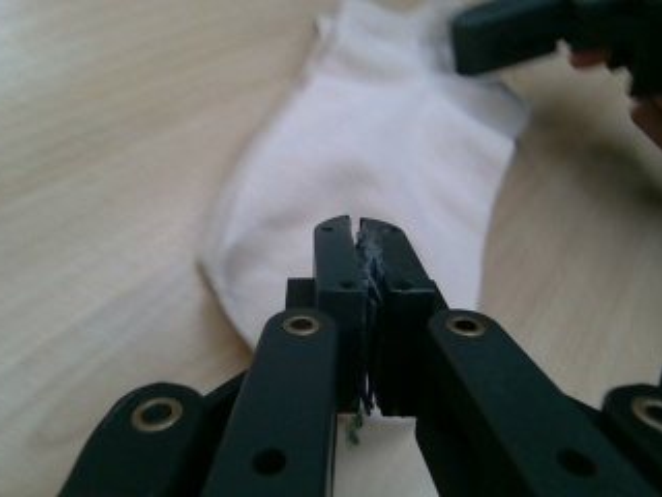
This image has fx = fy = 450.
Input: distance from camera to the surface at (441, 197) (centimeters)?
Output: 17.1
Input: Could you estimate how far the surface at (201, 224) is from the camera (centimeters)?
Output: 12.8
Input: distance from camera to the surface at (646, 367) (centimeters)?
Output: 17.9
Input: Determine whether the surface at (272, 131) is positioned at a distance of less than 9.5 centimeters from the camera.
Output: no
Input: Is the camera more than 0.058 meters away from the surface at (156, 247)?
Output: yes
